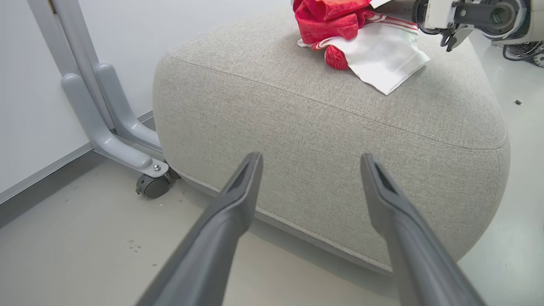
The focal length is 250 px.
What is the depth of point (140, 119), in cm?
65.1
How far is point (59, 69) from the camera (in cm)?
44.7
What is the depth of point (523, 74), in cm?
163.9
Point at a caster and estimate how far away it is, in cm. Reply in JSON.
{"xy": [154, 184], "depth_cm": 52.6}
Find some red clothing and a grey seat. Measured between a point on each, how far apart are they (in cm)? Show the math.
Red clothing: at (350, 4), depth ≈ 29.2 cm
Grey seat: at (309, 114), depth ≈ 30.2 cm
Gap across the image ≈ 13.9 cm
Depth gap = 30.2 - 29.2 = 1.0 cm
Straight-line distance = √(gap across the image² + depth gap²) = √(13.9² + 1.0²) = 13.9 cm
